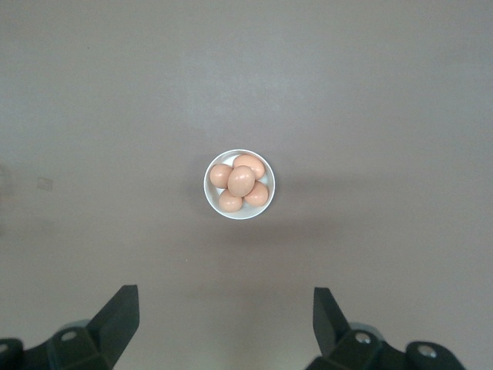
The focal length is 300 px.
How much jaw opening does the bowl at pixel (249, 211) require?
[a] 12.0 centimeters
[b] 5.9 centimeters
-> [a] 12.0 centimeters
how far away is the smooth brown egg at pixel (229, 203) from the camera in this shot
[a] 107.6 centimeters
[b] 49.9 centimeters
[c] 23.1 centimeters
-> [b] 49.9 centimeters
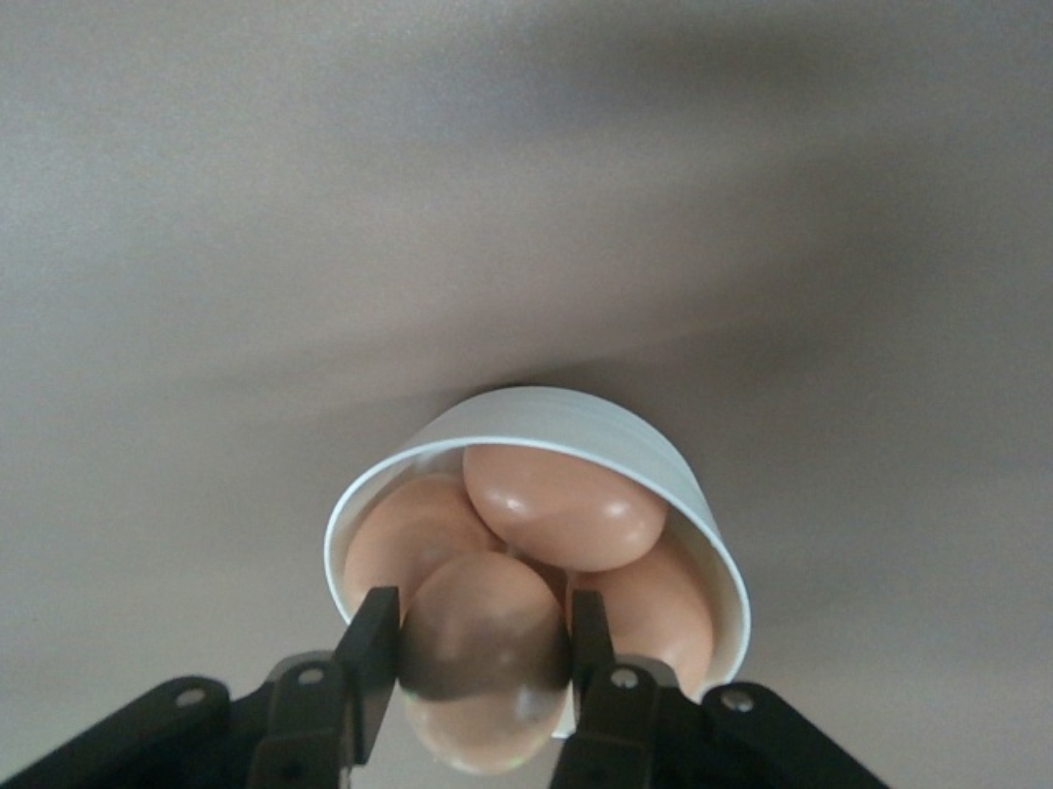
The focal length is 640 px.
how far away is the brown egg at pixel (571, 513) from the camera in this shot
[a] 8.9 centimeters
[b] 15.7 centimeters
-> [b] 15.7 centimeters
